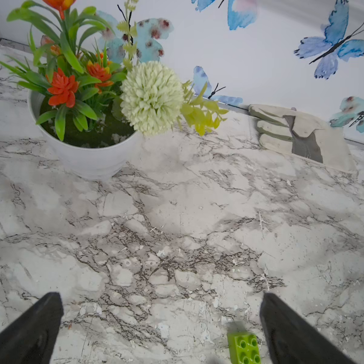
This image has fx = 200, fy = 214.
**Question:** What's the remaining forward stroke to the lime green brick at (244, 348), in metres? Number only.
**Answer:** 0.081

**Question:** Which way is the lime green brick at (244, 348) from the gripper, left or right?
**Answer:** right

